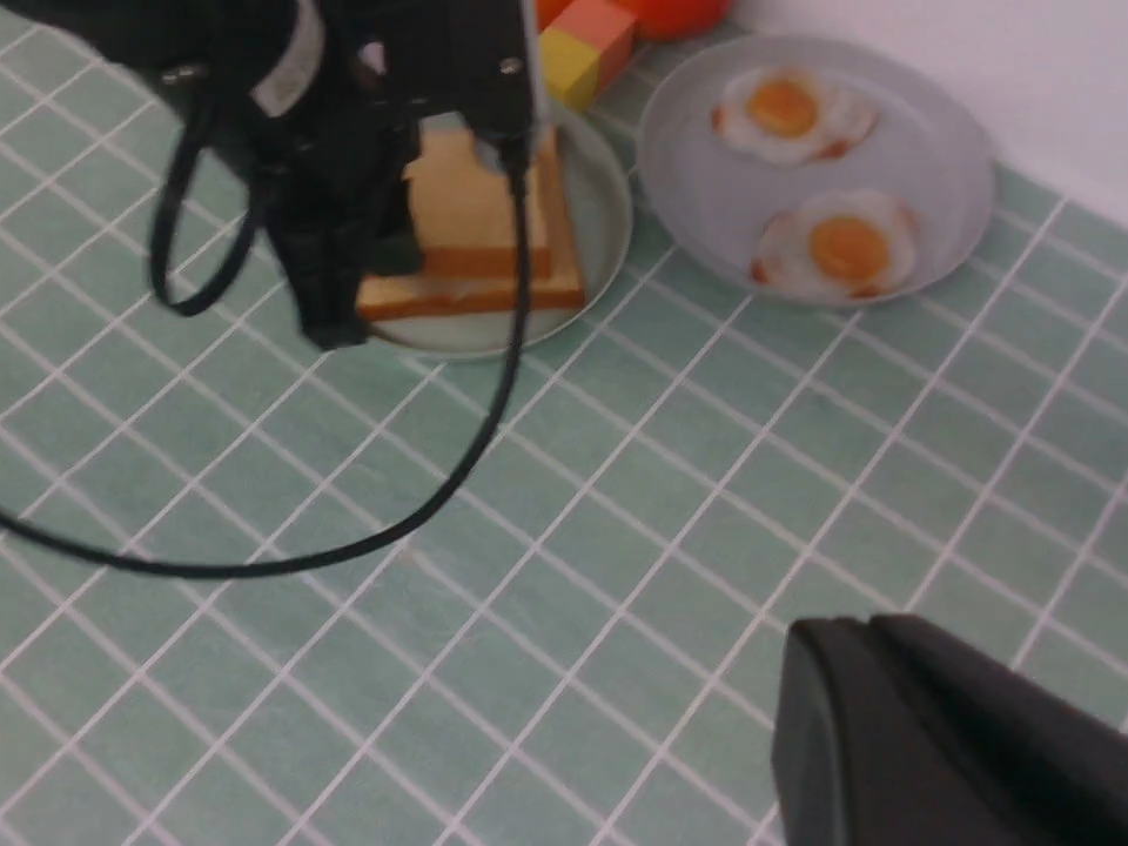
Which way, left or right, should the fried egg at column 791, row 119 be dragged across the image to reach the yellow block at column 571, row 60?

left

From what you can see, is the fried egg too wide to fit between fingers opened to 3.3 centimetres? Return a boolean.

true

